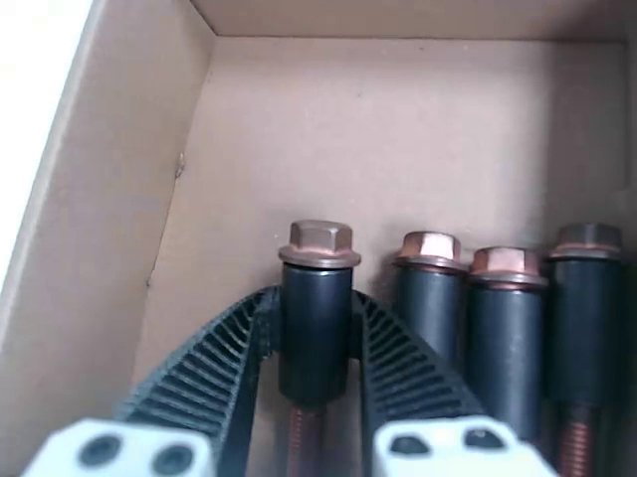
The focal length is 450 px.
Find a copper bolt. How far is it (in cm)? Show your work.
Pixel: (425, 248)
Opposite edges: (430, 268), (435, 231)
Size in pixels = √((435 - 430)² + (268 - 231)²) = 37 px
Physical size ≈ 1.2 cm
Distance = focal length × physical size / size in pixels = 450 × 1.2 / 37 = 14.6 cm
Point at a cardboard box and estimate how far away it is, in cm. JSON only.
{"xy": [463, 118], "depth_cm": 16.6}
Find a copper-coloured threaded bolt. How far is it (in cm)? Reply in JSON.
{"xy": [304, 446], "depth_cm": 13.0}
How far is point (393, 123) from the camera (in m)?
0.17
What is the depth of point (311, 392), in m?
0.13
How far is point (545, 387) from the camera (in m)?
0.13
